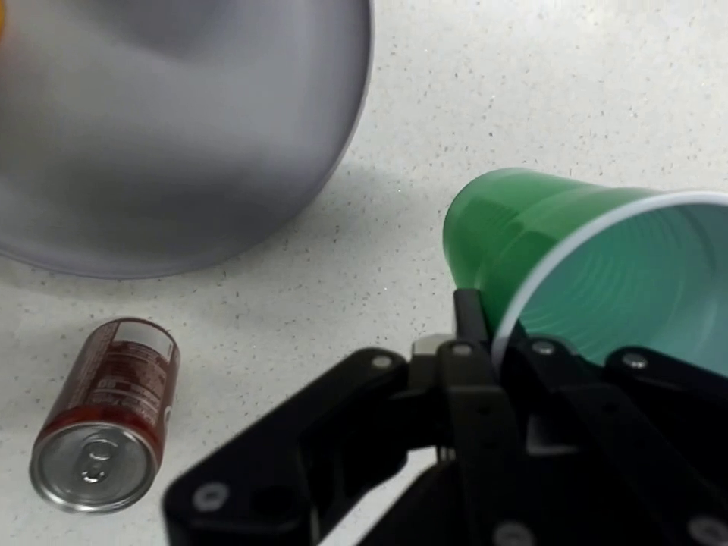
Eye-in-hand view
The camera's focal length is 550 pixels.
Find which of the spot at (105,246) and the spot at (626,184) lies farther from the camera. The spot at (626,184).
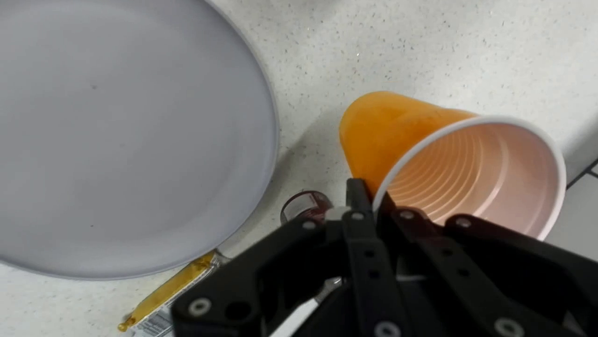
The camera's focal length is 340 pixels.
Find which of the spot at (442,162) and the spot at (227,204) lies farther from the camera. The spot at (227,204).
